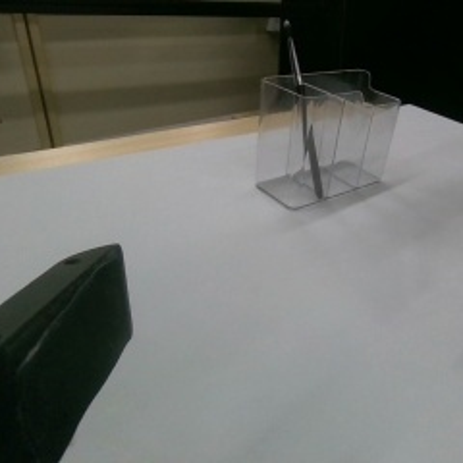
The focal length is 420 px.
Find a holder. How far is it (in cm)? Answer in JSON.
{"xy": [350, 110], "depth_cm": 35.1}
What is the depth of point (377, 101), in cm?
40.8
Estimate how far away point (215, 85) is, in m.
1.66
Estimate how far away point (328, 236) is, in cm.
34.1
